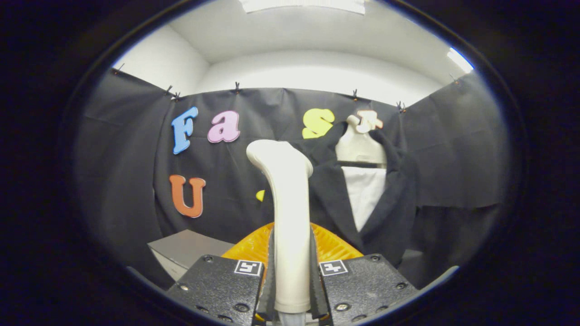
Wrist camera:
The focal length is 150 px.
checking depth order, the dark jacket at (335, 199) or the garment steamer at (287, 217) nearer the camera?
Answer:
The garment steamer
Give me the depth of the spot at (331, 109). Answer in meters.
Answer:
About 0.823 m
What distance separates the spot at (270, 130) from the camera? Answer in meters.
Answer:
About 0.780 m
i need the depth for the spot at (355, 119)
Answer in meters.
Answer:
About 0.343 m
